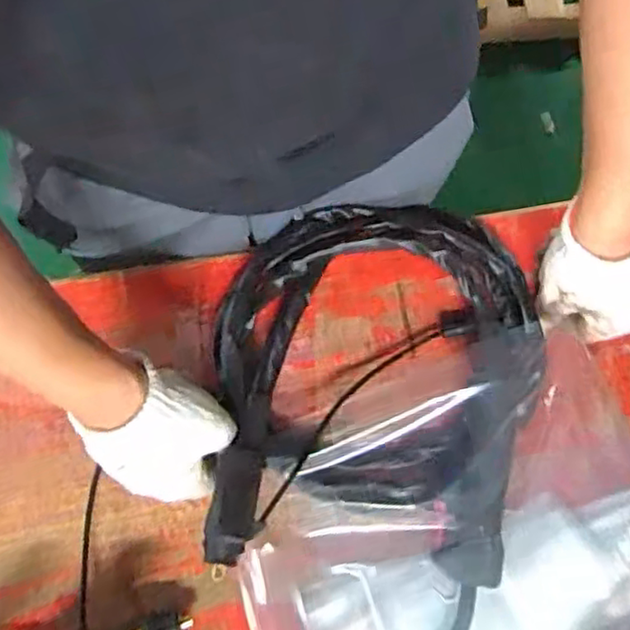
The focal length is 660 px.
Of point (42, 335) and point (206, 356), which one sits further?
point (206, 356)

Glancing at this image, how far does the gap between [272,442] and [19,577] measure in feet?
0.757

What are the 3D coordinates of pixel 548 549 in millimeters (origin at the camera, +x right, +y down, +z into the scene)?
(185, 185, 524)

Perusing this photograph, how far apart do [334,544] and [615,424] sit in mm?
253

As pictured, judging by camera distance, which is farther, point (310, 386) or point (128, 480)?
point (310, 386)

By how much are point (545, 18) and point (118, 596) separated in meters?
1.380

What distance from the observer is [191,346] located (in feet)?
1.902

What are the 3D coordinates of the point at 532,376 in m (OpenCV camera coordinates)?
(0.176, 0.050, 0.526)

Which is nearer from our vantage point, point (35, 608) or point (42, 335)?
point (42, 335)

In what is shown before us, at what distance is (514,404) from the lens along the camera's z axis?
20.12 inches

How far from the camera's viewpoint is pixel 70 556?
0.551 metres

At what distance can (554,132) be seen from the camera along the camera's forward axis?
1.381m

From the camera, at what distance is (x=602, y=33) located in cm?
36.2

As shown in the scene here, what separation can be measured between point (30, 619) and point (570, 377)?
0.470 metres

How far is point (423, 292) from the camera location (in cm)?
57.8

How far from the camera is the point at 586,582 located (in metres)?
0.511

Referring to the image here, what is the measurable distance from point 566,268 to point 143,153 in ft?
0.991

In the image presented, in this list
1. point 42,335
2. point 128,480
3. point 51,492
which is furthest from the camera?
point 51,492

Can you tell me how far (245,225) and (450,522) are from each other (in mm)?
280

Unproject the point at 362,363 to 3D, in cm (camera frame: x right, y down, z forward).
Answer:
(4.2, 4.1, 57.0)

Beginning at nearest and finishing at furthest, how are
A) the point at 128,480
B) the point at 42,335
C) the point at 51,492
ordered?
the point at 42,335 → the point at 128,480 → the point at 51,492

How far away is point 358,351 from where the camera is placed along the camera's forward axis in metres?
0.572

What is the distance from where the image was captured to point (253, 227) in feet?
1.779
